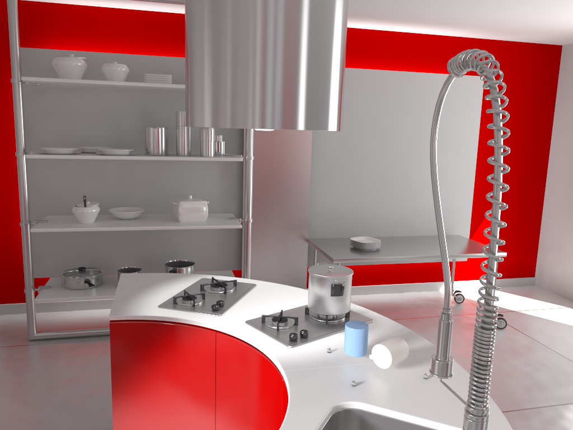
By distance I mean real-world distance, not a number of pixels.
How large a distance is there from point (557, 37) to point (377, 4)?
2.17 m

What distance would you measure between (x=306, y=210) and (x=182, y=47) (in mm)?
1781

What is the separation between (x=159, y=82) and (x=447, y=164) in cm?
276

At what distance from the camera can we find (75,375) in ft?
10.8

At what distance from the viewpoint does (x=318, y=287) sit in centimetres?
199

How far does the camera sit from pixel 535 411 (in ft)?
9.94

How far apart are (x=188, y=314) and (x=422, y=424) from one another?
42.0 inches

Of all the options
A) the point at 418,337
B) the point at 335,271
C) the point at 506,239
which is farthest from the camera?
the point at 506,239

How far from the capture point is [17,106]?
11.4 ft

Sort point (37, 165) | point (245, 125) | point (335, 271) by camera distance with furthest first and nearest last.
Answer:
1. point (37, 165)
2. point (335, 271)
3. point (245, 125)

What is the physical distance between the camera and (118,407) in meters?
2.11

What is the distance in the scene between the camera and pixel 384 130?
455 centimetres

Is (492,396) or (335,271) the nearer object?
(335,271)

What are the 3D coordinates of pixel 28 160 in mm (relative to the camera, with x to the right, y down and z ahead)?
(-2017, -426, 3877)

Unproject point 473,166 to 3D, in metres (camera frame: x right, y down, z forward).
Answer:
(1.82, -0.47, 4.84)

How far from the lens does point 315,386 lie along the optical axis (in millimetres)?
1518

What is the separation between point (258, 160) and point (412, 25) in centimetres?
185

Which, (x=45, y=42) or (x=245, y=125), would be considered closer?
(x=245, y=125)

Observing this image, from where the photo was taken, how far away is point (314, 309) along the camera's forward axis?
202 centimetres

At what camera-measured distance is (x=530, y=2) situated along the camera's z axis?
3561 millimetres

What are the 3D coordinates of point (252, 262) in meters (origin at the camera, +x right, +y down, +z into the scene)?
(-0.30, 0.42, 4.39)

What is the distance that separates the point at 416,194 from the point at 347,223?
74 centimetres

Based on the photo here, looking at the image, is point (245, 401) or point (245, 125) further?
point (245, 401)
